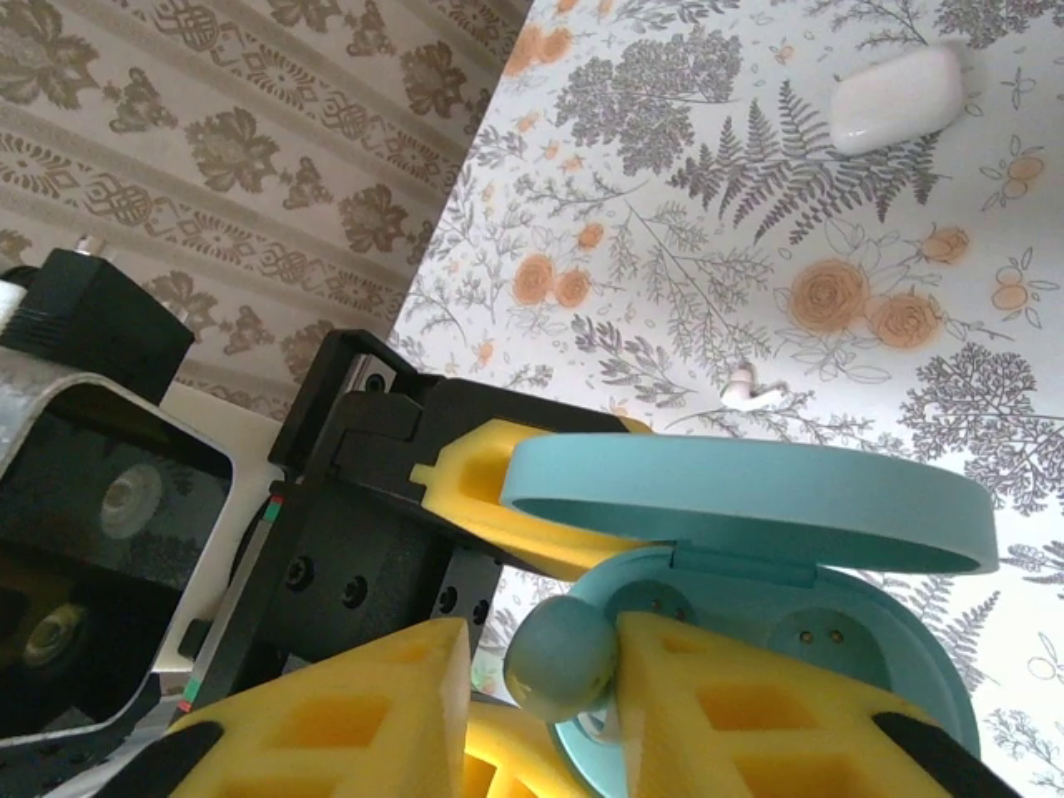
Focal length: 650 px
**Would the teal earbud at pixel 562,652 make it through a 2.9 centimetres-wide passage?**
yes

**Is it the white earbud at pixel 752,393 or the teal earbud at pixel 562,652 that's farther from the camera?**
the white earbud

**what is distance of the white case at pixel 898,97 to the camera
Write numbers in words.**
thirty-two centimetres

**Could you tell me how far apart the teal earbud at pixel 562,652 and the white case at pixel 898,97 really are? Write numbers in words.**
thirty-five centimetres

